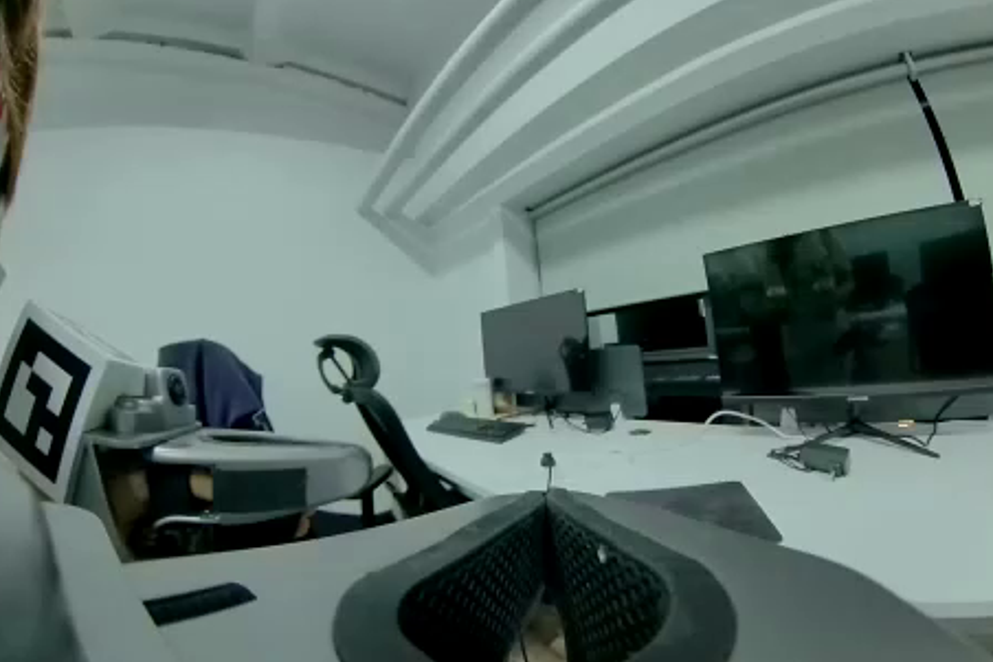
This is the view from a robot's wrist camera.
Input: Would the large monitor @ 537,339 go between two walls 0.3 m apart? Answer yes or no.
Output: no
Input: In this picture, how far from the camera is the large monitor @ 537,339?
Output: around 1.23 m
